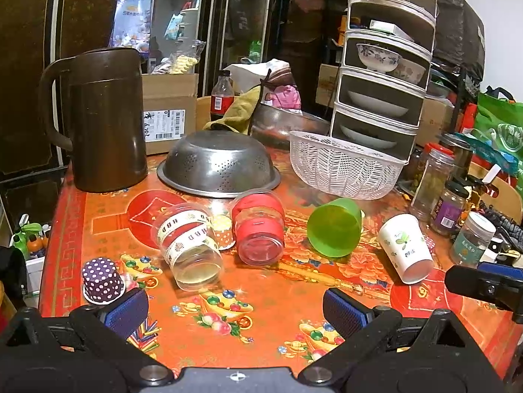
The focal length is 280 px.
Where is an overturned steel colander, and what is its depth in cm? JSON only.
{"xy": [218, 163], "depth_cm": 47.1}
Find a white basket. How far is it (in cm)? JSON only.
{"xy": [343, 169], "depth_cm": 41.0}
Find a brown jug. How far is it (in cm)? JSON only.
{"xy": [106, 119], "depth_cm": 40.3}
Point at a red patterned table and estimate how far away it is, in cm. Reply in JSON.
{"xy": [261, 320], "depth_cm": 26.4}
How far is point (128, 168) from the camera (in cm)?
46.4
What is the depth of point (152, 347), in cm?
22.5
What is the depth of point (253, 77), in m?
0.646
